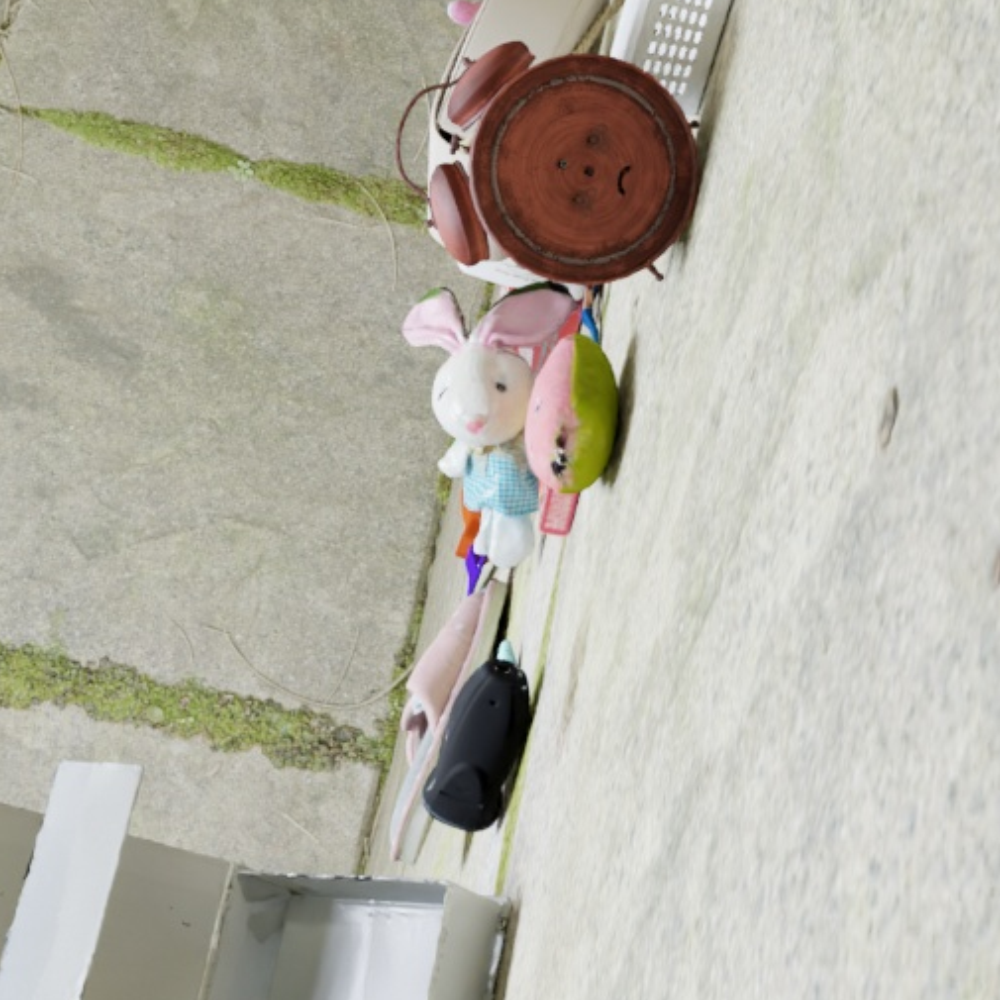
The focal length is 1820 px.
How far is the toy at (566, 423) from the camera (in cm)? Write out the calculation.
Edge pixels: (584, 332), (559, 492)
Actual size parallel to the image plane ≈ 9.2 cm
Size in the image = √((584 − 559)² + (492 − 332)²) = 162 px
Depth = focal length × actual size / size in the image = 1820 × 9.2 / 162 = 103.4 cm
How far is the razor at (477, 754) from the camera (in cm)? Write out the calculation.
Edge pixels: (510, 660), (453, 828)
Actual size parallel to the image plane ≈ 11.3 cm
Size in the image = √((510 − 453)² + (828 − 660)²) = 177 px
Depth = focal length × actual size / size in the image = 1820 × 11.3 / 177 = 116.2 cm
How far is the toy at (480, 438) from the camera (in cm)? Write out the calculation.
Edge pixels: (443, 287), (512, 567)
Actual size parallel to the image plane ≈ 20.5 cm
Size in the image = √((512 − 443)² + (567 − 287)²) = 288 px
Depth = focal length × actual size / size in the image = 1820 × 20.5 / 288 = 129.5 cm
